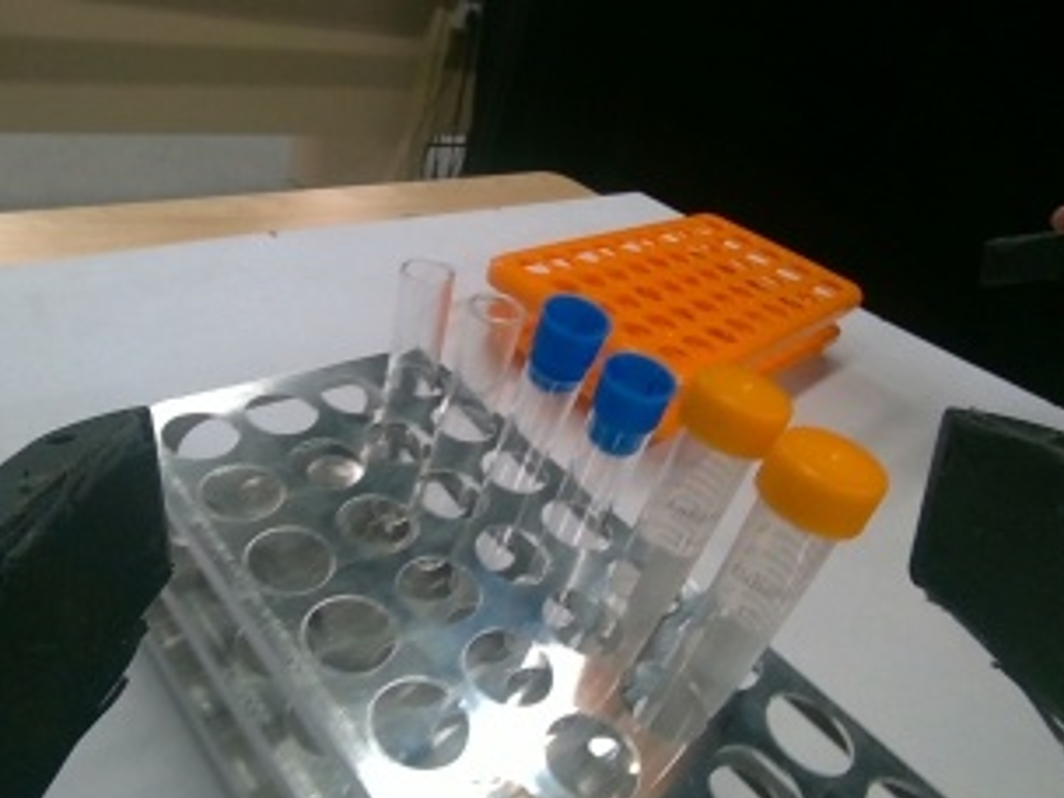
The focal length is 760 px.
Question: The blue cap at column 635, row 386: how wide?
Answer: About 1.5 cm

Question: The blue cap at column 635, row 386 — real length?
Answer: About 2.2 cm

